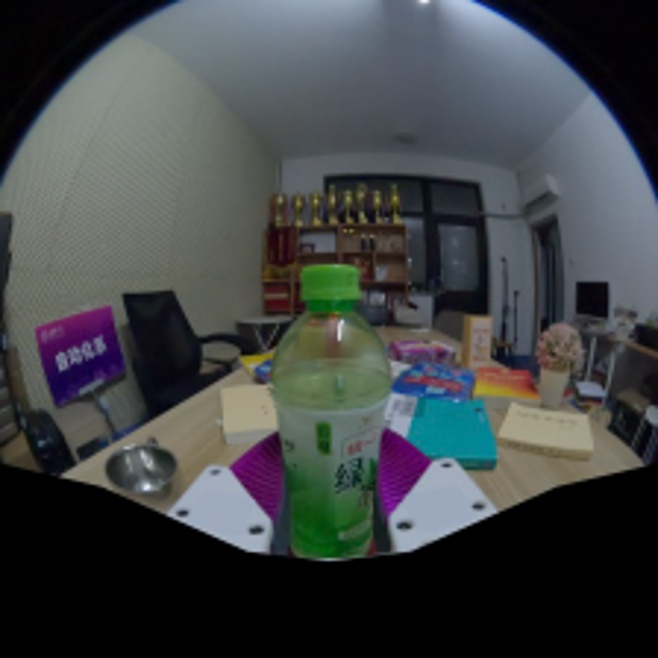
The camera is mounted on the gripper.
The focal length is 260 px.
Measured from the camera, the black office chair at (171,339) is 128 centimetres away.
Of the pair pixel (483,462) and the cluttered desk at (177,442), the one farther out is the cluttered desk at (177,442).
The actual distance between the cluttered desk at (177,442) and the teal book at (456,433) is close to 37 centimetres.
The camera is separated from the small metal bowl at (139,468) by 15 centimetres.
